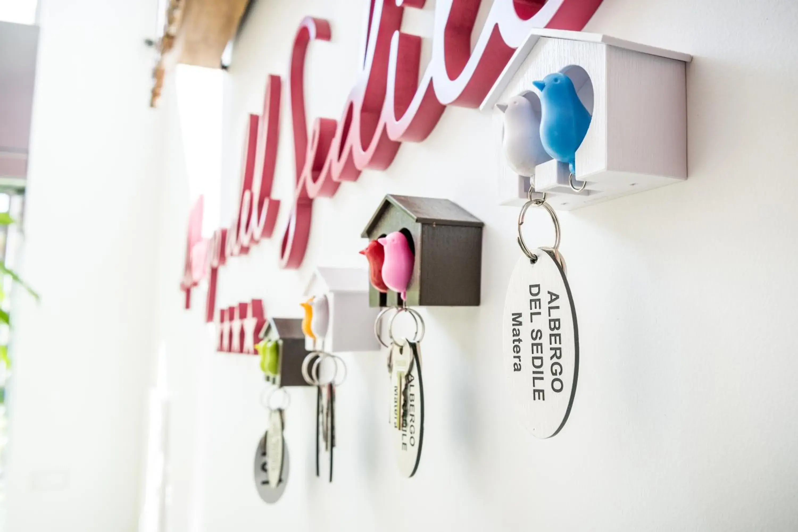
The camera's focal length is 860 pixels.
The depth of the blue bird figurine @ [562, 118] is 37.0 centimeters.
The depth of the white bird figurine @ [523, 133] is 39.4 centimeters.
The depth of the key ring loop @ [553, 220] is 40.7 centimeters.
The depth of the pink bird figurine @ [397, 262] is 51.2 centimeters.
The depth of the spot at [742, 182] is 35.1 centimeters.
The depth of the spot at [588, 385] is 42.5 centimeters.
